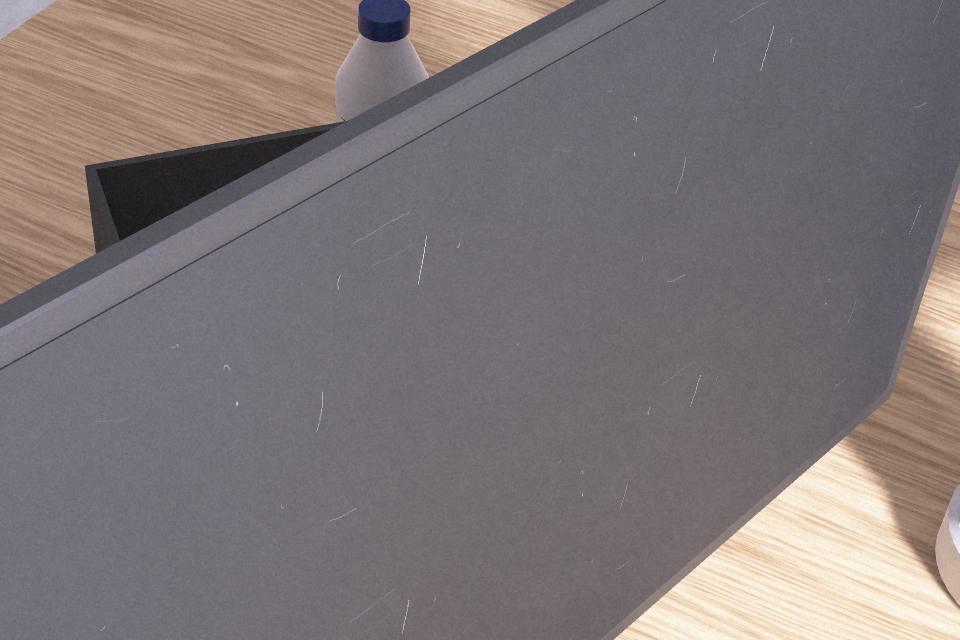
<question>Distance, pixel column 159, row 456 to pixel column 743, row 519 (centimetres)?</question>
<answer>40.5</answer>
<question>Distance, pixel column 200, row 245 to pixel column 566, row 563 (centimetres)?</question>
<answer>28.6</answer>
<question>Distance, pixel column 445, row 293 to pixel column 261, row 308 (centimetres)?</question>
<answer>7.2</answer>
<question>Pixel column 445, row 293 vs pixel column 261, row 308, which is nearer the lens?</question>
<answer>pixel column 261, row 308</answer>
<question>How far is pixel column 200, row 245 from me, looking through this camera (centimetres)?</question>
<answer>35.9</answer>
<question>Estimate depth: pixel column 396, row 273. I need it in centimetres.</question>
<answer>42.2</answer>
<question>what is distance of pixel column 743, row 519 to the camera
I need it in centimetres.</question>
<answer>73.7</answer>
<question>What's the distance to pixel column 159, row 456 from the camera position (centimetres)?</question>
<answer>38.7</answer>
